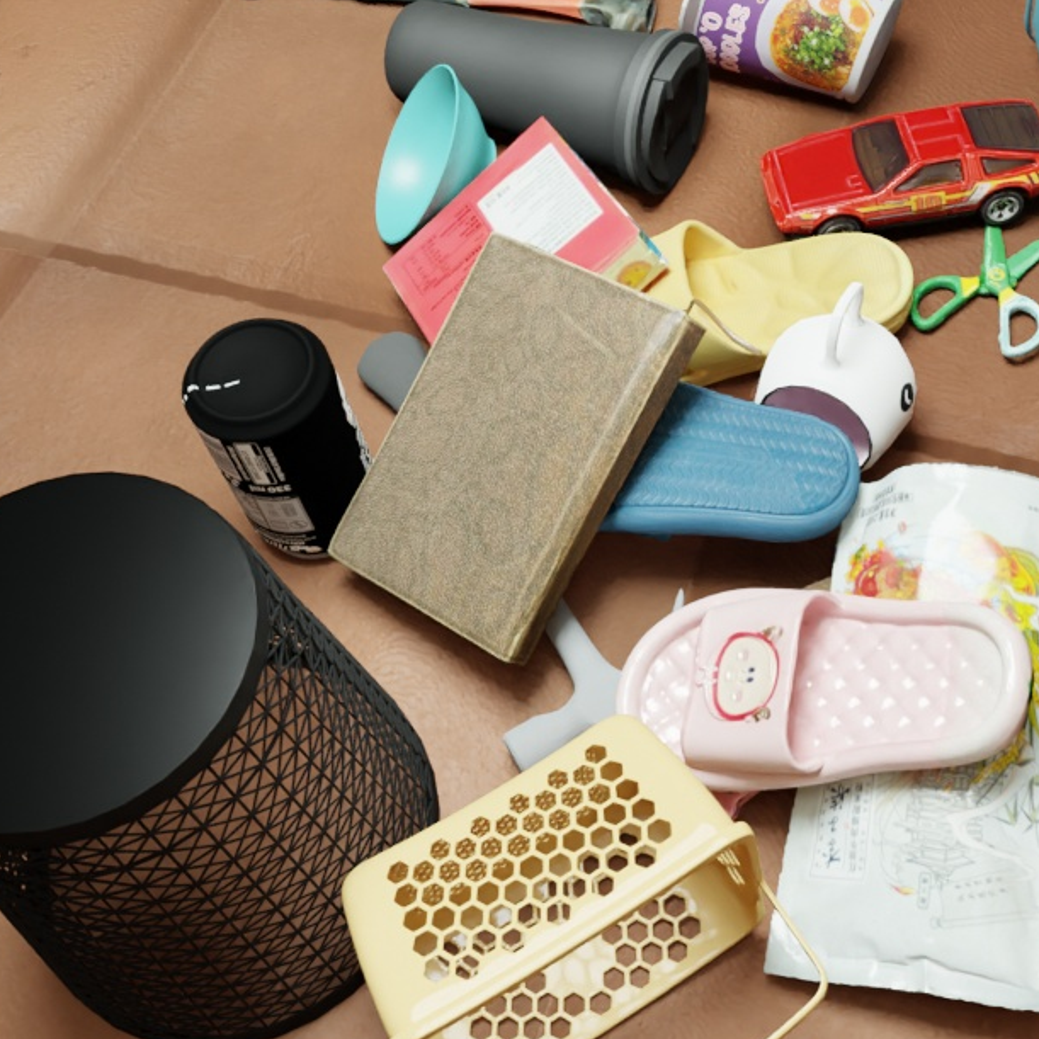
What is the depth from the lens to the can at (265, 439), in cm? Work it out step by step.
Opposite edges: (205, 340), (327, 557)
Real size parallel to the image plane ≈ 14.0 cm
Apparent size = √((327 - 205)² + (557 - 340)²) = 249 px
Focal length ≈ 1560 px
Distance = focal length × real size / apparent size = 1560 × 14.0 / 249 = 87.7 cm
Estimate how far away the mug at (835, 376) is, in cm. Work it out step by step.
Opposite edges: (779, 335), (910, 419)
Real size parallel to the image plane ≈ 9.0 cm
Apparent size = √((910 - 779)² + (419 - 335)²) = 156 px
Distance = focal length × real size / apparent size = 1560 × 9.0 / 156 = 90.0 cm
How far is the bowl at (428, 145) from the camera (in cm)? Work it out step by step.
Opposite edges: (375, 222), (483, 121)
Real size parallel to the image plane ≈ 9.8 cm
Apparent size = √((483 - 375)² + (222 - 121)²) = 148 px
Distance = focal length × real size / apparent size = 1560 × 9.8 / 148 = 103.3 cm
